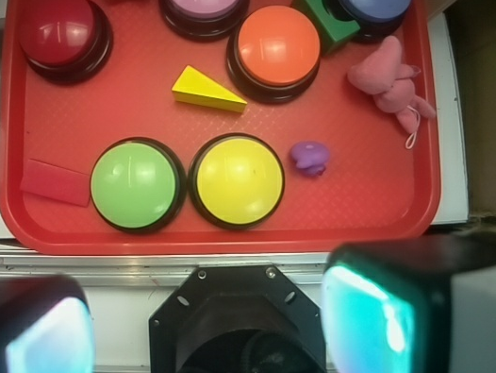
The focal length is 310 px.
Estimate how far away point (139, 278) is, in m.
0.282
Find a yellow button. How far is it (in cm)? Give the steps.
Position in the image: (237, 182)
Endpoints: (188, 181), (284, 181)
Size in the image = 284 − 188 = 96 px
Actual size ≈ 8.2 cm
Depth = focal length × actual size ÷ size in the image = 310 × 8.2 ÷ 96 = 26.5 cm
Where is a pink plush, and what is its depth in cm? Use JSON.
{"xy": [388, 81], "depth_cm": 25.9}
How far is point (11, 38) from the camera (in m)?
0.277
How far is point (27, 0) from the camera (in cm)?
28.9
